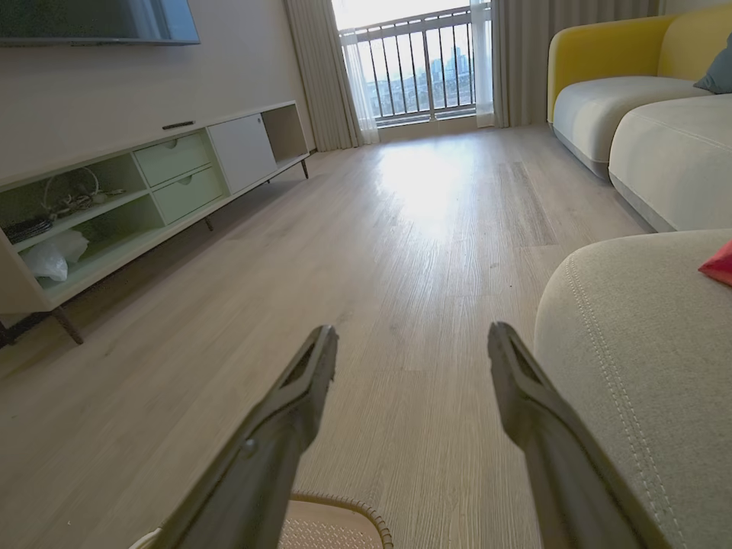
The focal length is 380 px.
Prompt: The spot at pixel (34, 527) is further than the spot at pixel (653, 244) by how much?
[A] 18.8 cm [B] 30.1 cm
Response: B

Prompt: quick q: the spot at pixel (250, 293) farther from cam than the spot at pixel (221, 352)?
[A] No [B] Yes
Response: B

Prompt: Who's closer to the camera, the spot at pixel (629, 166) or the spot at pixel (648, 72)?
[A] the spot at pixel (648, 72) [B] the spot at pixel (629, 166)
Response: B

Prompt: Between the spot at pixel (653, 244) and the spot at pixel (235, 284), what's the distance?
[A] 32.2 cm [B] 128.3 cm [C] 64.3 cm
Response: B

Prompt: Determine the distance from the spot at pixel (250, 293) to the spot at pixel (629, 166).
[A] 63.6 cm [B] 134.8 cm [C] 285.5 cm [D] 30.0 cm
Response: B

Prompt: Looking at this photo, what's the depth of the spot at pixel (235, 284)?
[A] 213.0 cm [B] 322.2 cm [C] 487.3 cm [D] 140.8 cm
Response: D

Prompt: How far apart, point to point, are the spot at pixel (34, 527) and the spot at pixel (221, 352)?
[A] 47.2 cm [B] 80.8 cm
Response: A

